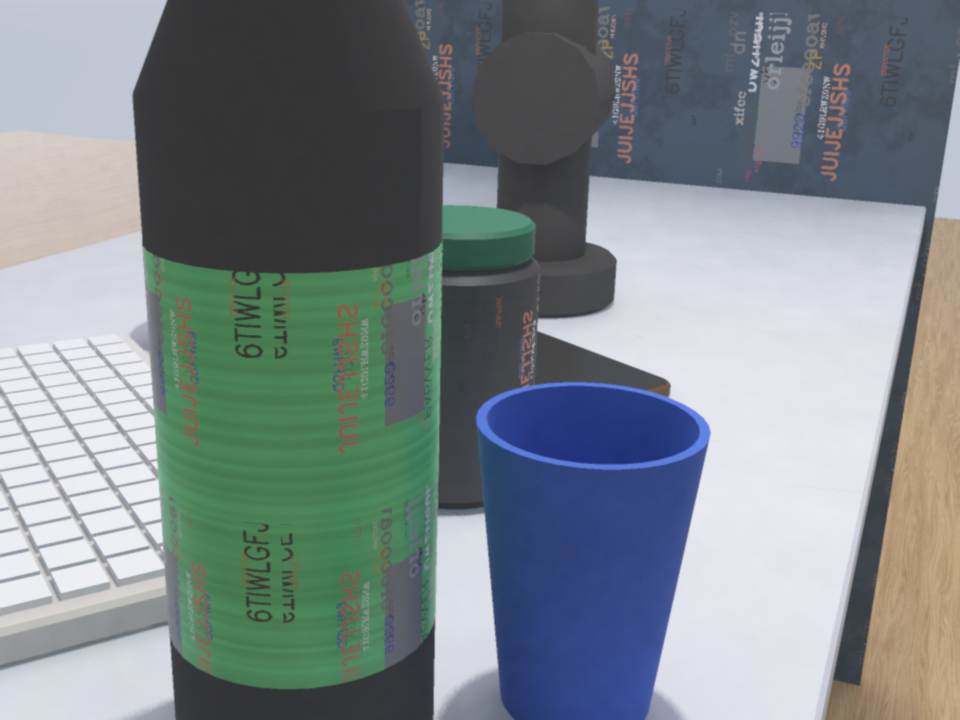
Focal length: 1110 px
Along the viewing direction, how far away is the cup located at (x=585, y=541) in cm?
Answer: 30.2 centimetres.
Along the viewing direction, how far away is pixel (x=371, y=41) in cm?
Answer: 25.0 centimetres.
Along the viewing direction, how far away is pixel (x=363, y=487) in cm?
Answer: 27.5 centimetres.
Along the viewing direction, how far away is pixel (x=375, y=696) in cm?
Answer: 29.7 centimetres.
